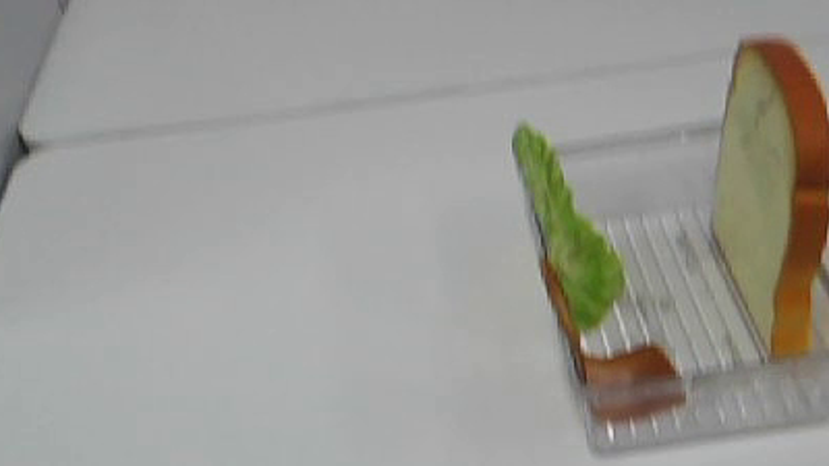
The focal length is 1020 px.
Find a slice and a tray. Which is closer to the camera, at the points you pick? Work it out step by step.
Slice: pixel (774, 160), depth ≈ 48.3 cm
Tray: pixel (641, 185), depth ≈ 61.4 cm
Depths: 48.3 < 61.4
Closer to the camera: slice
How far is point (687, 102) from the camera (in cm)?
70.8
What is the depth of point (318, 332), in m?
0.57
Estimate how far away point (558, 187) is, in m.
0.54
